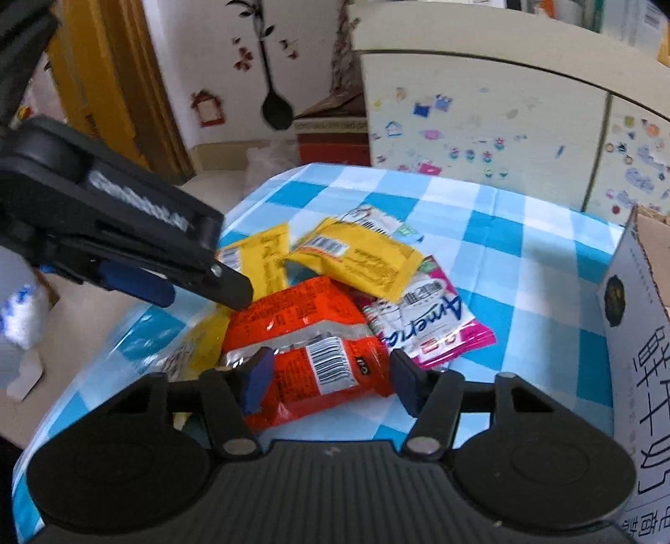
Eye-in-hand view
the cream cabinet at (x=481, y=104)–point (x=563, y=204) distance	0.145 metres
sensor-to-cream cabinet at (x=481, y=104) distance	0.251 metres
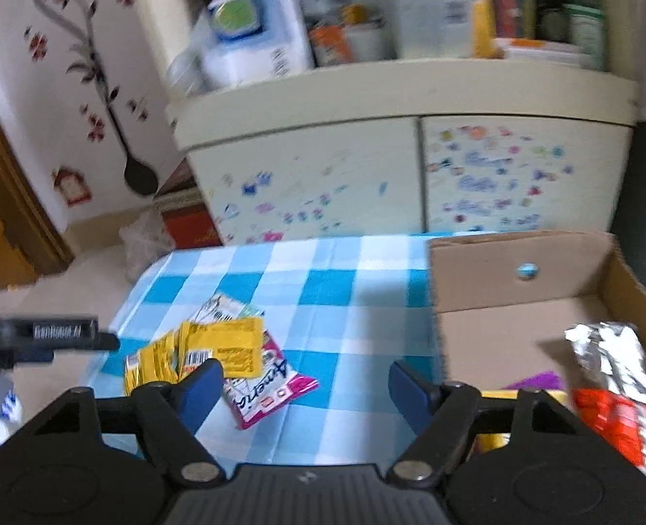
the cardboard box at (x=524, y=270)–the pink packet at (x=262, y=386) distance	0.245 metres
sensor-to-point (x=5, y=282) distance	1.147 metres
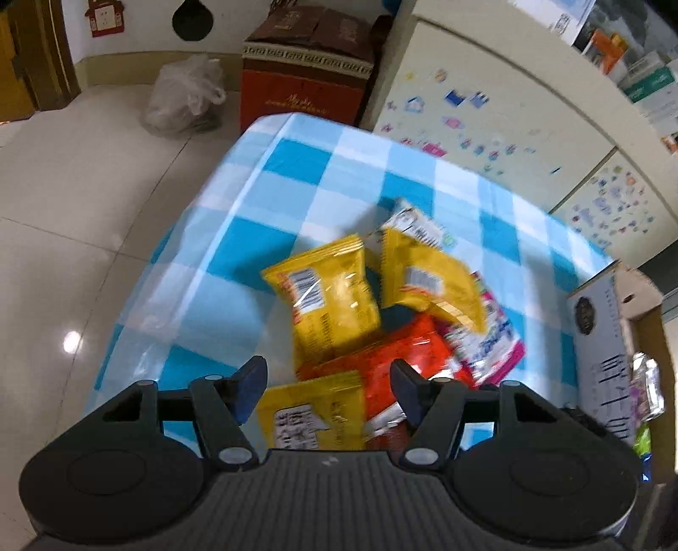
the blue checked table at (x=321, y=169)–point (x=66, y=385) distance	0.516 metres
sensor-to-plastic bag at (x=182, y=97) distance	0.512 metres
